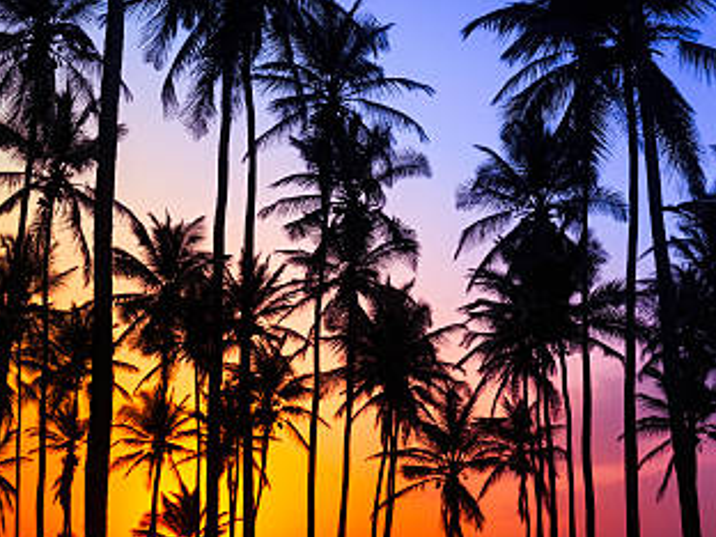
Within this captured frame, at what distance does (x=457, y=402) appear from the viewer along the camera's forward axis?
36.7 m

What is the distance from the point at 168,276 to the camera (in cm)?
2956

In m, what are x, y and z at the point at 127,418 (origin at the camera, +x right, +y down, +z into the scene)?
(-8.03, 5.21, 30.65)

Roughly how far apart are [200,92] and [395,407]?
14.5 meters

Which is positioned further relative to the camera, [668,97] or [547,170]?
[547,170]

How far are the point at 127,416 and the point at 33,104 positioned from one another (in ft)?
38.7

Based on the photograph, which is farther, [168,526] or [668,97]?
[168,526]

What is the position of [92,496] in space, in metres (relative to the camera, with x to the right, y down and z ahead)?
(-3.27, 2.81, 10.95)

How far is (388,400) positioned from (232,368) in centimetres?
843

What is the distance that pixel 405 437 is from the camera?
33141 mm

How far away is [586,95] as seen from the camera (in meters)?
18.8

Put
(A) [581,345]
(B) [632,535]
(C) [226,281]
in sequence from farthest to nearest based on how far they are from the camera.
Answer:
(A) [581,345] → (C) [226,281] → (B) [632,535]

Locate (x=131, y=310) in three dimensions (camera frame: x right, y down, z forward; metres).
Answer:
(-7.29, 1.33, 28.09)

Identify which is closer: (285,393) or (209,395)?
(209,395)

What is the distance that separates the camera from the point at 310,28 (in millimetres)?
22035

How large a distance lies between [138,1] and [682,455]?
15.5m

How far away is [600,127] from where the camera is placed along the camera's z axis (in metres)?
19.6

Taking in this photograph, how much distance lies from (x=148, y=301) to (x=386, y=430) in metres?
10.1

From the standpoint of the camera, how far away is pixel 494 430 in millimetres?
34616

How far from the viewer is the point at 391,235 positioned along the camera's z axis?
96.4ft

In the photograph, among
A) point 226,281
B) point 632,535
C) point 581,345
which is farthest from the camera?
point 581,345

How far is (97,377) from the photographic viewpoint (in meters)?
11.1

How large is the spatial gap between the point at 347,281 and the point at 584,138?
1173cm
